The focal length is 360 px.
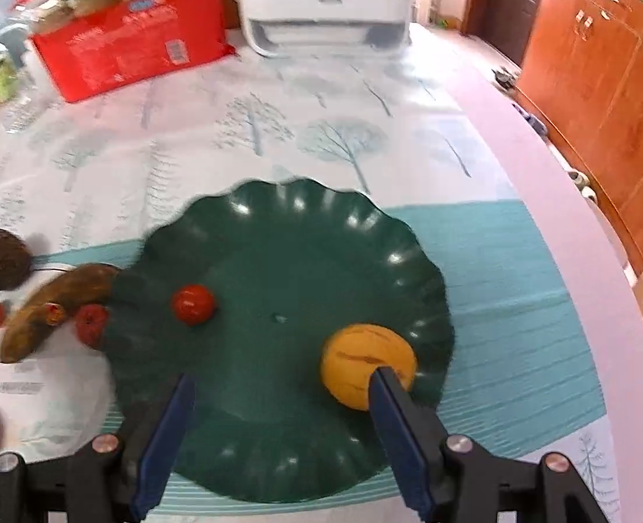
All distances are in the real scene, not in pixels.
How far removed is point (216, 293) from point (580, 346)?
0.311m

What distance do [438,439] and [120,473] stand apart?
0.078 metres

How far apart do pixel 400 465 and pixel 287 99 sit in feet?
1.380

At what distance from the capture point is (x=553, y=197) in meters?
0.343

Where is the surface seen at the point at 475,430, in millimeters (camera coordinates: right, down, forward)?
(111, 115, 213)

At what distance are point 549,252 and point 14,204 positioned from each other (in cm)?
60.6

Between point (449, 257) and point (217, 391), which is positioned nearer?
point (217, 391)

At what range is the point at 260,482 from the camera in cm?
17.2

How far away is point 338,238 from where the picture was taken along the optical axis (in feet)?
0.916

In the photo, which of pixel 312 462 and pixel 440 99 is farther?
pixel 440 99

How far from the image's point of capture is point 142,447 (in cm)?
6.8

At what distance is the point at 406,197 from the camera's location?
326 millimetres

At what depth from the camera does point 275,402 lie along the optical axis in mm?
214

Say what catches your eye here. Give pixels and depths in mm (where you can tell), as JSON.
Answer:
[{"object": "green scalloped plate", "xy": [280, 362], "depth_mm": 229}, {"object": "red tomato", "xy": [193, 305], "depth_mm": 230}, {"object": "yellow fruit", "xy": [368, 365]}]

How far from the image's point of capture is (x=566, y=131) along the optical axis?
150.6 centimetres

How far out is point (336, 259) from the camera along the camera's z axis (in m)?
0.272

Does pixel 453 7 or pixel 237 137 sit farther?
pixel 453 7

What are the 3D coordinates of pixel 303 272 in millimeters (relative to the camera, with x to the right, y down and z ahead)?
(-13, 8, 266)
